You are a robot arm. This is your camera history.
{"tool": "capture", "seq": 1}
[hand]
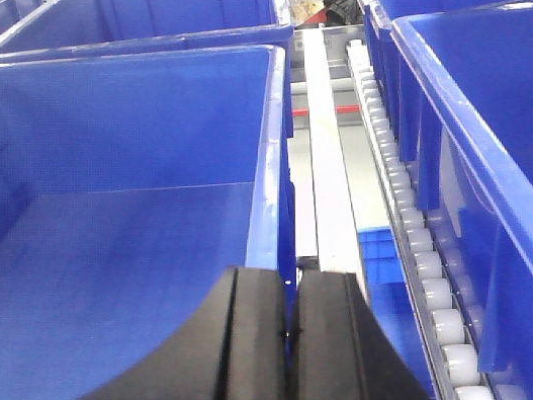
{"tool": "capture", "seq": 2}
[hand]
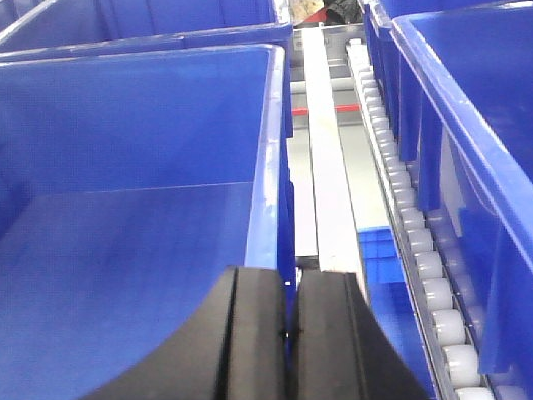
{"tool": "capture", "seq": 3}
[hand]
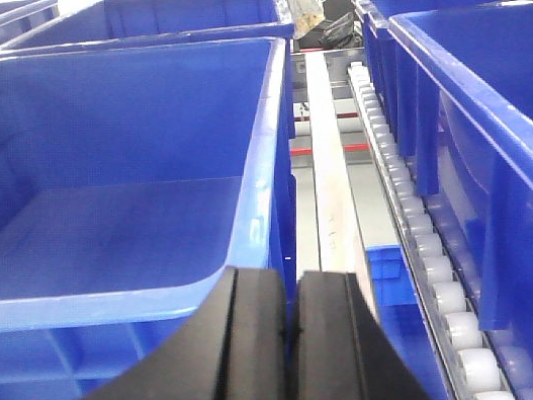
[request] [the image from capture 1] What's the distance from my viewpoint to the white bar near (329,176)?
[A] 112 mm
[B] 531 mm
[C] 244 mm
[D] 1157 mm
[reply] [B]
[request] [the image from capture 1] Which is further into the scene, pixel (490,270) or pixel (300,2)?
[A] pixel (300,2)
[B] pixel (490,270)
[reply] [A]
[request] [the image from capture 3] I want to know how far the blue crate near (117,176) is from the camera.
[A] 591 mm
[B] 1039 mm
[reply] [A]
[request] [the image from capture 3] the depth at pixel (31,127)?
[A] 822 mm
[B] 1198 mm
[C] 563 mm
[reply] [C]
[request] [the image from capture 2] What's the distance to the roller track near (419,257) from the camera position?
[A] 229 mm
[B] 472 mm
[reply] [B]
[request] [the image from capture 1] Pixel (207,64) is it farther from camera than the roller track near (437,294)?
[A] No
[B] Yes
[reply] [B]
